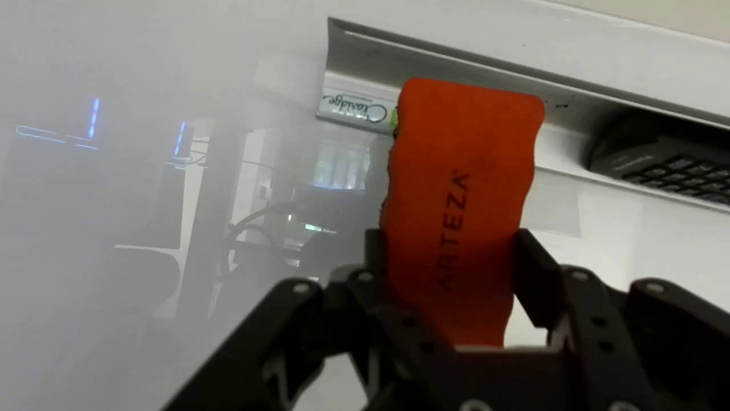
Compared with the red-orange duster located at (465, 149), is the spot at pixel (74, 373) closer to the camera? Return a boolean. false
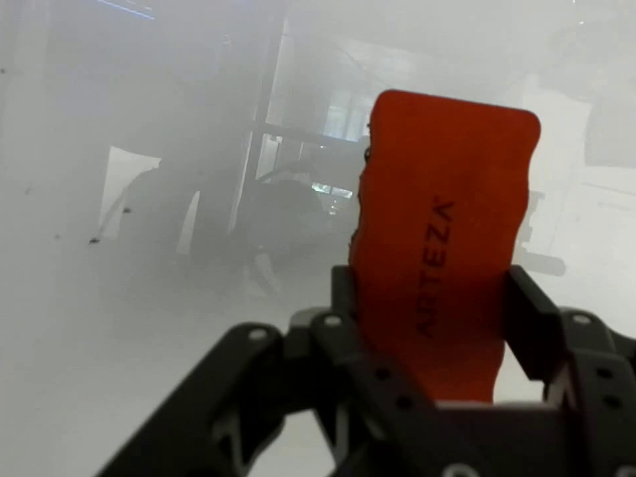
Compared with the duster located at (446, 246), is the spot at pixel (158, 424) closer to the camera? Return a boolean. true
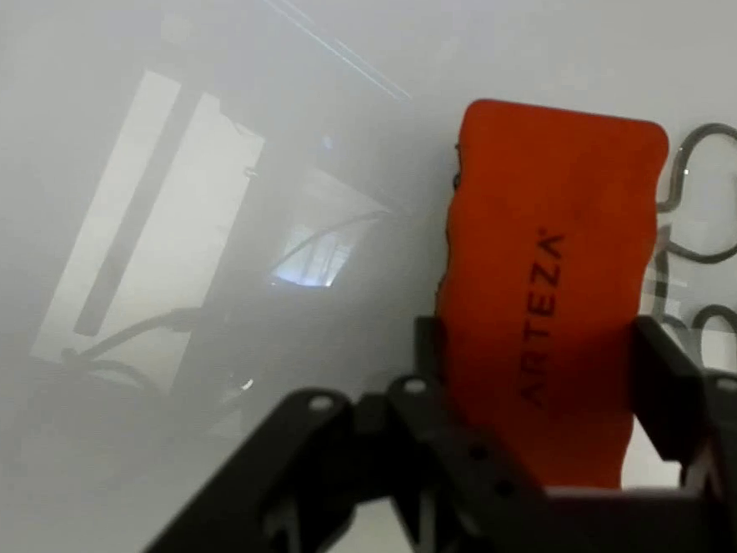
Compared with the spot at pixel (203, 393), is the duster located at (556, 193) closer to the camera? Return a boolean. true
